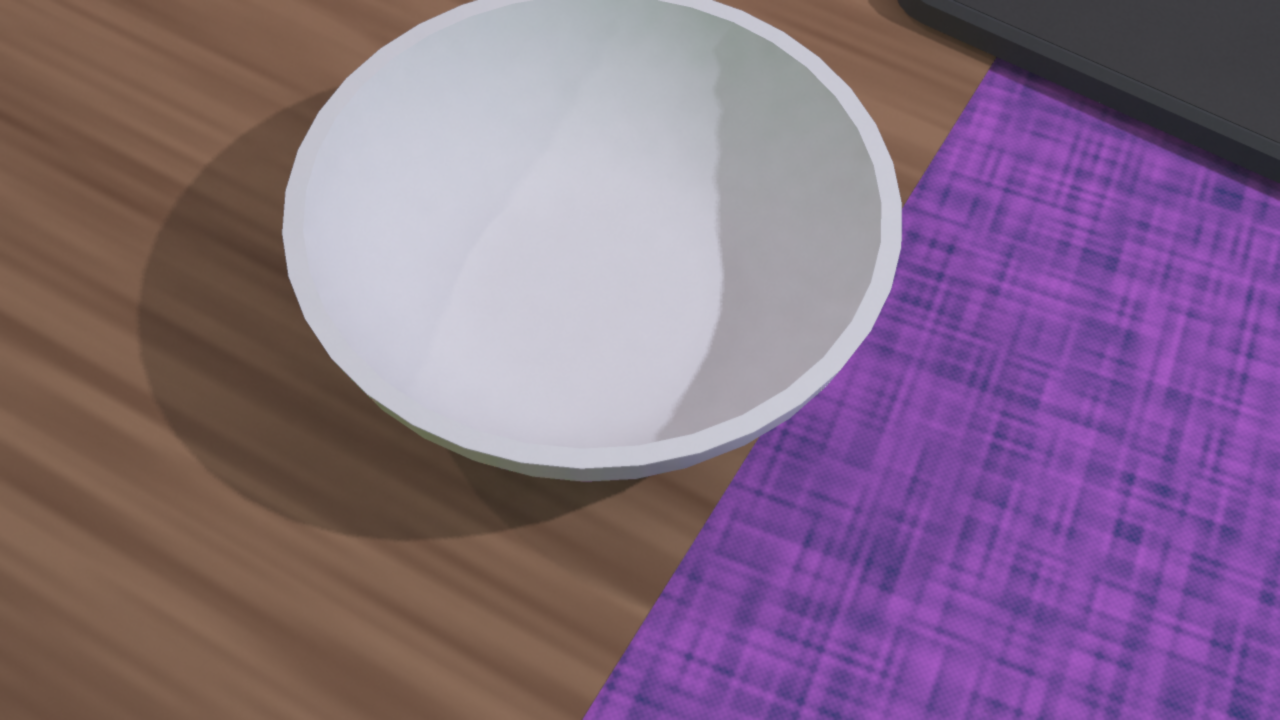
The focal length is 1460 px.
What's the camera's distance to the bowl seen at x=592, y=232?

The camera is 24.6 cm from the bowl seen at x=592, y=232.

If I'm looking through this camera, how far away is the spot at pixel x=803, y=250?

Its depth is about 23.6 cm.

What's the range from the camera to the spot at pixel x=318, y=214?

Looks like 22.2 cm.

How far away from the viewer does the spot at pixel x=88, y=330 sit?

It's about 23.9 cm away.

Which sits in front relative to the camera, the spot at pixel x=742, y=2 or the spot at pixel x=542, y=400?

It looks like the spot at pixel x=542, y=400 is nearer.

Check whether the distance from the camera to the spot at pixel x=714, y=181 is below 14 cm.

no

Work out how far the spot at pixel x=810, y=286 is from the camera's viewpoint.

The camera is 23.2 cm from the spot at pixel x=810, y=286.

